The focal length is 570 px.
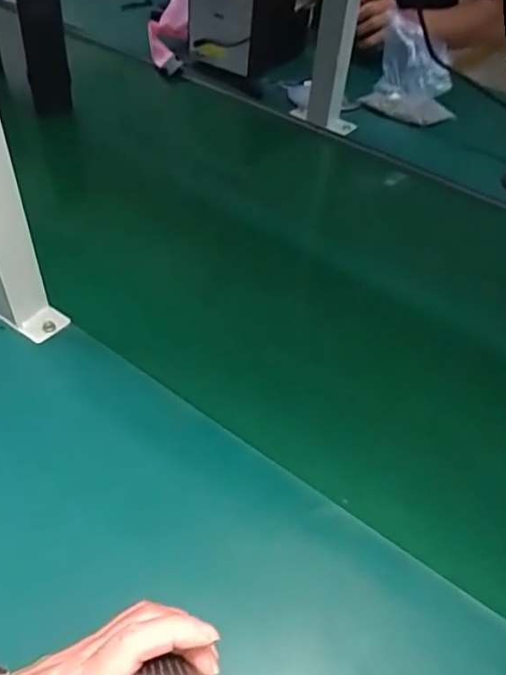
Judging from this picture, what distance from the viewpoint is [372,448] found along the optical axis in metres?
0.616

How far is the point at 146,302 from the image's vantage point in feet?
3.365

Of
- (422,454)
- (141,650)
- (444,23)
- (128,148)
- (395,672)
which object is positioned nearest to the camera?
(141,650)

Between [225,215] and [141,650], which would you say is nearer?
[141,650]

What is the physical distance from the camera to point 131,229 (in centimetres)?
97.1

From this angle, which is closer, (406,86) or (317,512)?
(317,512)

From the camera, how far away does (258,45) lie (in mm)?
915

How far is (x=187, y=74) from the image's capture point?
961 millimetres

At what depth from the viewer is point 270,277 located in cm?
101.5

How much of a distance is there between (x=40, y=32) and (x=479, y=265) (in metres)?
0.711

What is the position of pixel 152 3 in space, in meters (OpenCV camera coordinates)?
(-0.212, -0.701, 1.197)

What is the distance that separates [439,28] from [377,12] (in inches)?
6.01

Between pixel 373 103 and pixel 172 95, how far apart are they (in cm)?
33.0

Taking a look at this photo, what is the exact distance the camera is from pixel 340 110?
882 millimetres

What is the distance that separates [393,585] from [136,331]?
2.450 ft

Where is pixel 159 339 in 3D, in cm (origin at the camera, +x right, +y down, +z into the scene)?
(-17.3, 0.4, 104.8)

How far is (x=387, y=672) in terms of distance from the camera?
35.5cm

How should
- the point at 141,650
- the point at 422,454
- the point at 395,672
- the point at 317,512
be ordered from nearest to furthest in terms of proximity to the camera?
the point at 141,650, the point at 395,672, the point at 317,512, the point at 422,454

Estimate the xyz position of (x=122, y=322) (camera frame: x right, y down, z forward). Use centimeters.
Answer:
(-23.8, -2.7, 104.1)

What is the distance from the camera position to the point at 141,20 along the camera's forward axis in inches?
47.39

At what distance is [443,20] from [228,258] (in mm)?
610

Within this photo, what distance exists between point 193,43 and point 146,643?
0.947 meters
